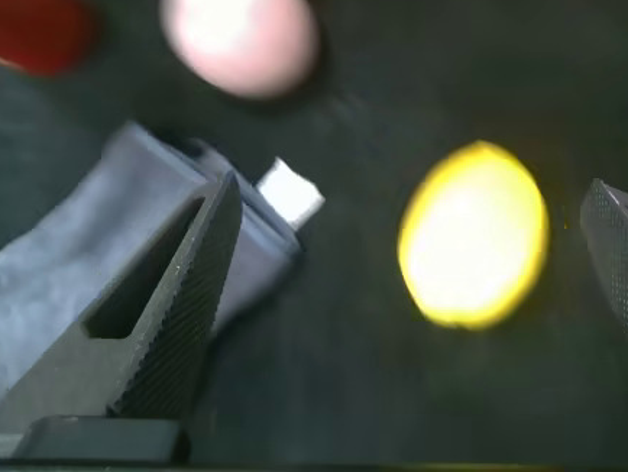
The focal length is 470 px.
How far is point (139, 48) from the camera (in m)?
0.25
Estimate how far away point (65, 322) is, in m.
0.24
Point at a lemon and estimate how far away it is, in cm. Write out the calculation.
Location: (473, 233)
Opposite edges: (424, 315), (523, 165)
Span in the image = √((523 - 424)² + (315 - 165)²) = 180 px
True span ≈ 8.1 cm
Distance from the camera = focal length × true span / span in the image = 470 × 8.1 / 180 = 21.1 cm
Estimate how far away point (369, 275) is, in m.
0.25
